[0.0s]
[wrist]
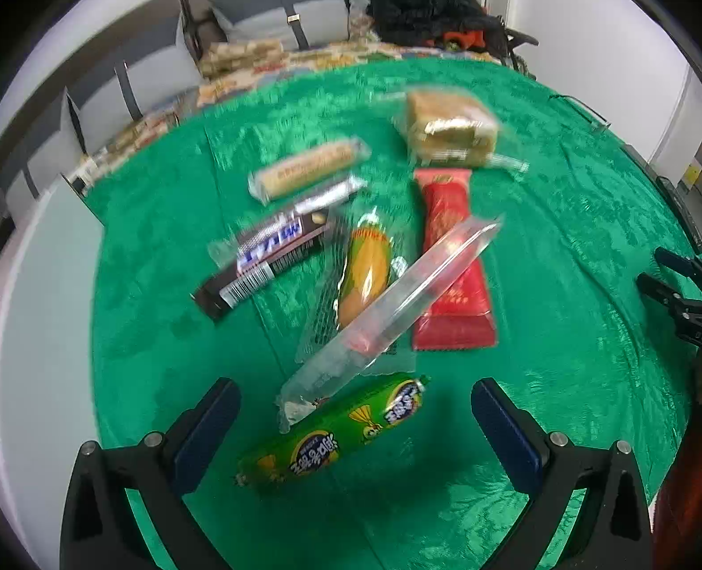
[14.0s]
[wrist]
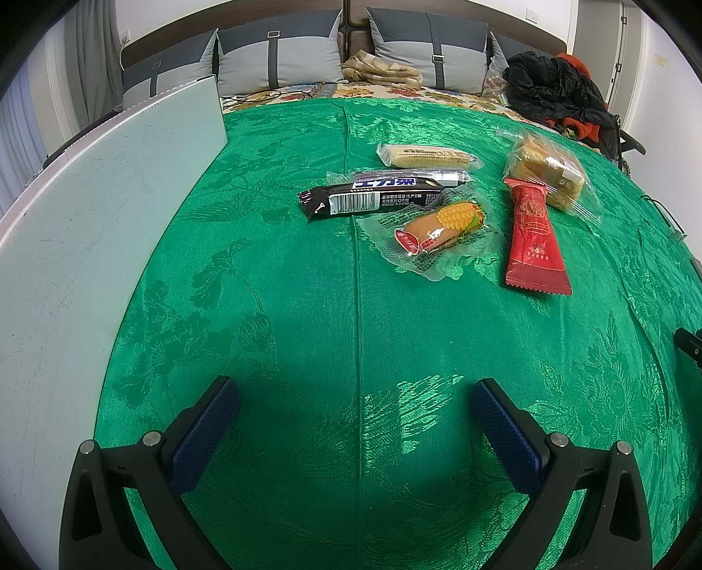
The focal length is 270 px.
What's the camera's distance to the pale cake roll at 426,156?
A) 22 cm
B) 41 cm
A) 22 cm
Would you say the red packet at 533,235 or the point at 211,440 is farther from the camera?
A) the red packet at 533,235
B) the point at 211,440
A) the red packet at 533,235
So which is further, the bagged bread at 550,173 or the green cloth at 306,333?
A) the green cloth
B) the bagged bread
B) the bagged bread
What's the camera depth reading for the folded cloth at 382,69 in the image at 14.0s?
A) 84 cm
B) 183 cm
A) 84 cm
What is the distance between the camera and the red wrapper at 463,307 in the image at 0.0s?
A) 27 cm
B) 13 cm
B) 13 cm
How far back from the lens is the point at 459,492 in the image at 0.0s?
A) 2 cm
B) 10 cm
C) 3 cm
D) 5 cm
B) 10 cm
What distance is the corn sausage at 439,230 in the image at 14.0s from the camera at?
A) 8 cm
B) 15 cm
B) 15 cm
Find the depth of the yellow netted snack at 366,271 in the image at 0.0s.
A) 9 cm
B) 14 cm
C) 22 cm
B) 14 cm
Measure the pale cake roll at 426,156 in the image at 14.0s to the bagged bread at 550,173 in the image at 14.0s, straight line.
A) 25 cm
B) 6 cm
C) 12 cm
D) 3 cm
C) 12 cm
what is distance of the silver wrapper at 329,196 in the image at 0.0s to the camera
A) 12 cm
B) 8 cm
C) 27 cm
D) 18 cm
D) 18 cm
